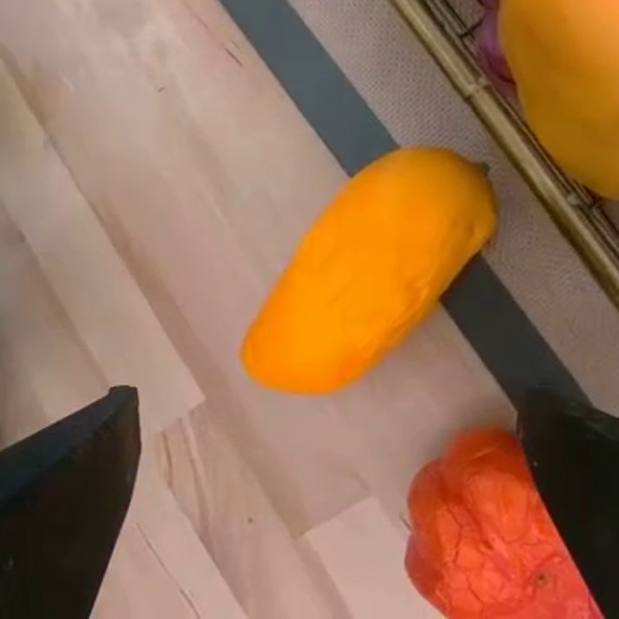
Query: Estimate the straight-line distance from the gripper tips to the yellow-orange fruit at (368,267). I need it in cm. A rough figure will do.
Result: 9 cm
